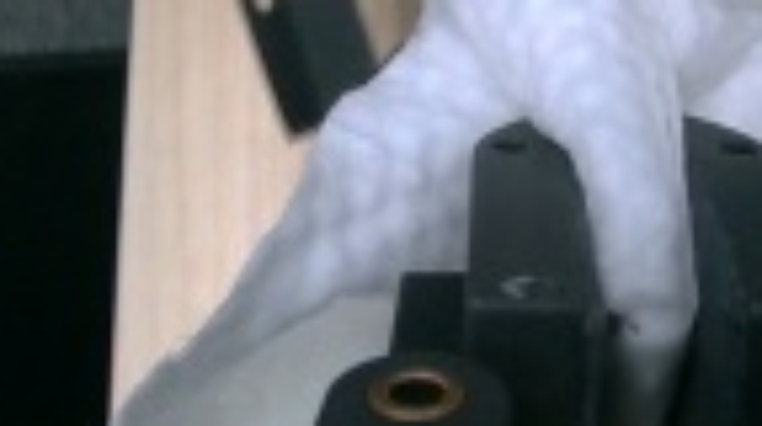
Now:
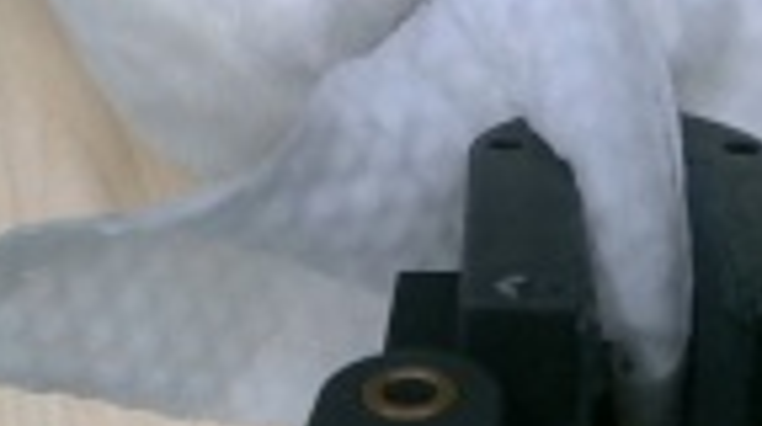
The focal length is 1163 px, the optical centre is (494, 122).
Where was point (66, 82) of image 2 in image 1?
hidden
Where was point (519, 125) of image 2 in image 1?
moved
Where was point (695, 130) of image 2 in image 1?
moved
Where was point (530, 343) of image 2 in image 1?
on the gripper
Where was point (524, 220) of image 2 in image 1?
on the gripper
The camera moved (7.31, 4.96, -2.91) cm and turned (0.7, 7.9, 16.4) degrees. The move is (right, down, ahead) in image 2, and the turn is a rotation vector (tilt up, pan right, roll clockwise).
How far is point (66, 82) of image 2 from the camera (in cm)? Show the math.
Match in image 1: hidden, so can't triangulate
Depth ≈ 25.7 cm
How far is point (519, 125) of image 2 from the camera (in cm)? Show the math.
Match in image 1: it moved, so can't triangulate
Depth ≈ 11.1 cm
